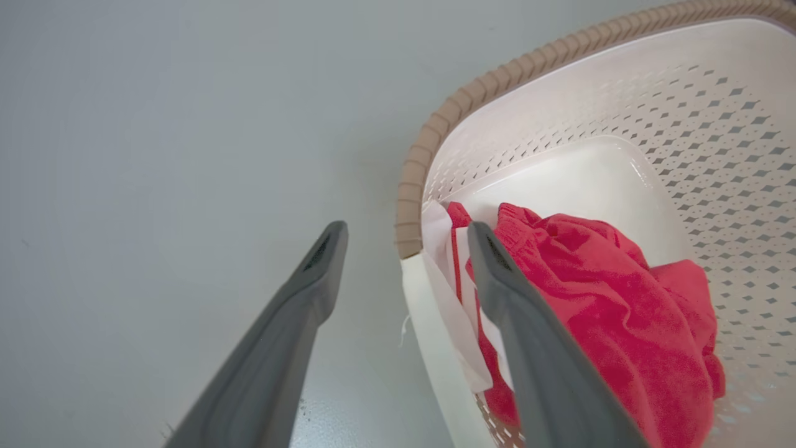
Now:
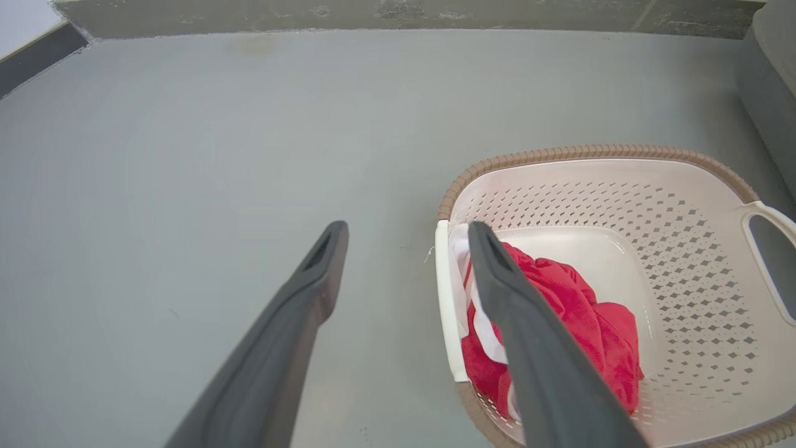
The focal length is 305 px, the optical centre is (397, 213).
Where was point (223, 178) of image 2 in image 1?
[77, 51]
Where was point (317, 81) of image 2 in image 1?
out of view
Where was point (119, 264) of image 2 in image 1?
out of view
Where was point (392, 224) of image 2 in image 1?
[339, 130]
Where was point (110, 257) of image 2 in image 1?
out of view
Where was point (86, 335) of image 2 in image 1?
out of view
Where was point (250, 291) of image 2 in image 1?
[125, 223]
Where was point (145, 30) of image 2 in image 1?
out of view
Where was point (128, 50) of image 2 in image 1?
out of view
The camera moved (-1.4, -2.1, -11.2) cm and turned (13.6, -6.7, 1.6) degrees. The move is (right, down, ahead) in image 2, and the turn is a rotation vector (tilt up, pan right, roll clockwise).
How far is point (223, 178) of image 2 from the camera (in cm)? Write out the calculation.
In image 1: (77, 51)
Lens distortion: too large to triangulate
Estimated depth ≈ 42.8 cm
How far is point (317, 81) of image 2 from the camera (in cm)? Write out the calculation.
In image 1: out of view, so can't triangulate
Estimated depth ≈ 49.5 cm
